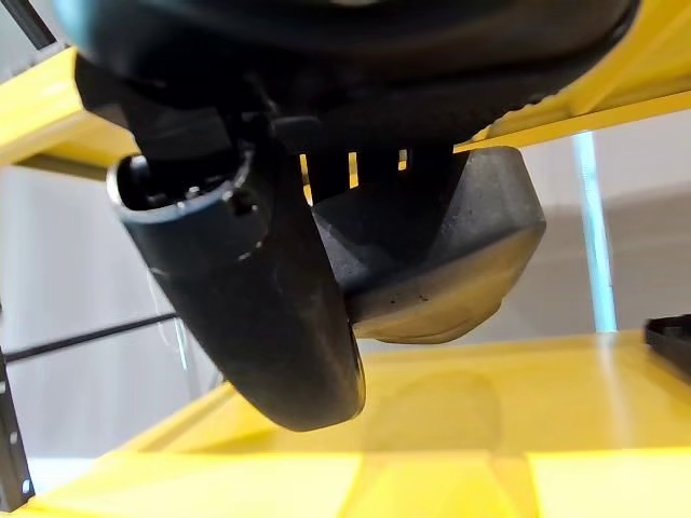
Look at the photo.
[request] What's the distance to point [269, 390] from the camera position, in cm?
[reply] 8.0 centimeters.
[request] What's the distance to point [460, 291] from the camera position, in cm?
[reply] 9.1 centimeters.
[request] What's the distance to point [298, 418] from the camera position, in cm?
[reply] 8.9 centimeters.
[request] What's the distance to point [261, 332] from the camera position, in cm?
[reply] 6.8 centimeters.
